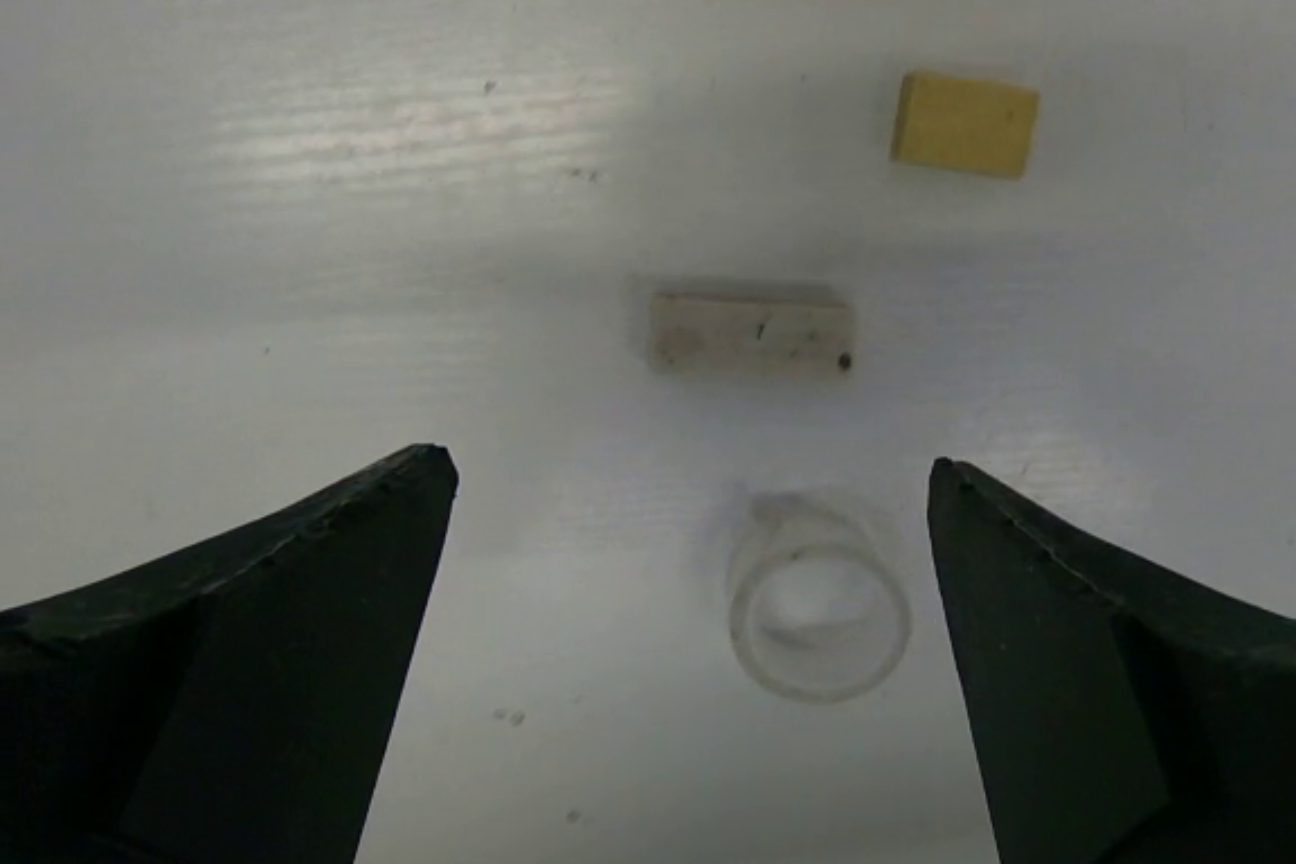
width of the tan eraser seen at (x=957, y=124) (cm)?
2.1 cm
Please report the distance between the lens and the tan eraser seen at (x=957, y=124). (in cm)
21.8 cm
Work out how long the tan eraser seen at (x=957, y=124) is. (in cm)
3.4 cm
